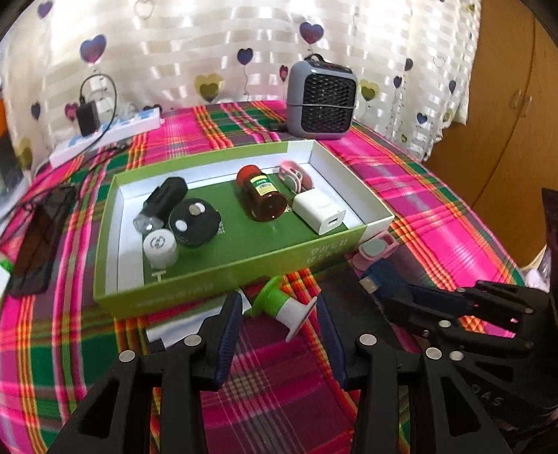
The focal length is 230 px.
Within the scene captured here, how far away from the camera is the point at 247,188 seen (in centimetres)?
20.4

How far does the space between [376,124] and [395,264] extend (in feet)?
2.219

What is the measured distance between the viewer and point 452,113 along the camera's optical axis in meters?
0.647

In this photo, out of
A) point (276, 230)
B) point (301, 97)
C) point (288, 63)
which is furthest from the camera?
point (288, 63)

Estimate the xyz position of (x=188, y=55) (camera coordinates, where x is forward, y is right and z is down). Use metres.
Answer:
(0.357, -0.193, -0.373)

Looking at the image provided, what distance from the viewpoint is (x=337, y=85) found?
0.954 ft

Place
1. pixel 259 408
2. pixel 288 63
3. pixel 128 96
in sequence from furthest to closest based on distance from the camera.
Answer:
pixel 288 63 → pixel 128 96 → pixel 259 408

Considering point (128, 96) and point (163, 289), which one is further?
point (128, 96)

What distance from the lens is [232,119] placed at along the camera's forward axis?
397mm

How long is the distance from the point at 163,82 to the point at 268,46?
256 mm

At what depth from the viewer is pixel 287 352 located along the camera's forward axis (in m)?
0.130

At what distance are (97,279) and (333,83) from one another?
0.366 metres

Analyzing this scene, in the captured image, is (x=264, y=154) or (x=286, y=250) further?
(x=264, y=154)

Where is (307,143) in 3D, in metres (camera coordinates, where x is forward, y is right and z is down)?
(0.267, 0.035, -0.103)

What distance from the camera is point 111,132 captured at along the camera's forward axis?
0.308m

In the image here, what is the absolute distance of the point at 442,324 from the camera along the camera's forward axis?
9.5 cm

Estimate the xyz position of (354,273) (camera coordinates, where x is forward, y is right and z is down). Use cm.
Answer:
(17.9, 6.3, 3.8)

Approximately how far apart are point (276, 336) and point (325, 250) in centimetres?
7.1

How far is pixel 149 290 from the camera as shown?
0.116 metres

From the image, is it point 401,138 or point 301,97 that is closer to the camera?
point 301,97

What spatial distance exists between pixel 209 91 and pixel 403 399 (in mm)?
607

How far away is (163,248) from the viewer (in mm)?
151

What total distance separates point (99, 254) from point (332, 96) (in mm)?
350
